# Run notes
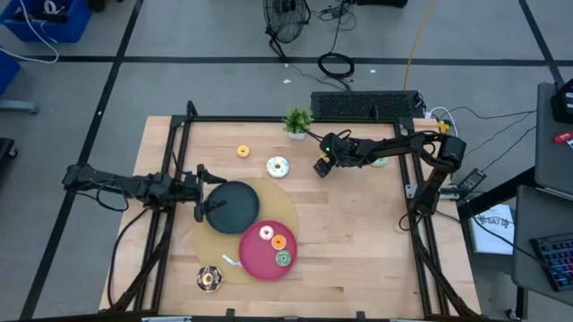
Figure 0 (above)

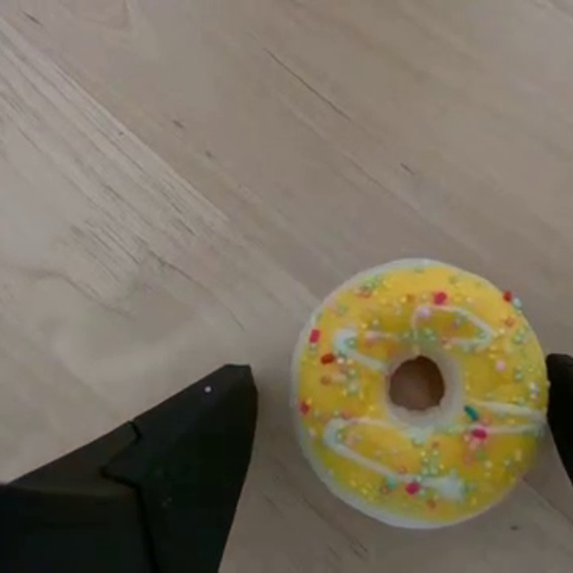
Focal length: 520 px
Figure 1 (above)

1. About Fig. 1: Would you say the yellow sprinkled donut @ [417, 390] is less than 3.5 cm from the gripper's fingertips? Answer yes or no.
Yes
